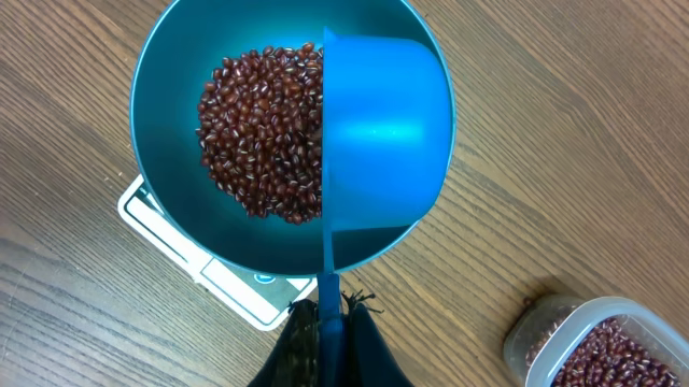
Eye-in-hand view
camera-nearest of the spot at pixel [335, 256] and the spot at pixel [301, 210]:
spot at pixel [335, 256]
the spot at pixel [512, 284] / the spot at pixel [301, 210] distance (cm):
20.8
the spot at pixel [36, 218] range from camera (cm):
26.5
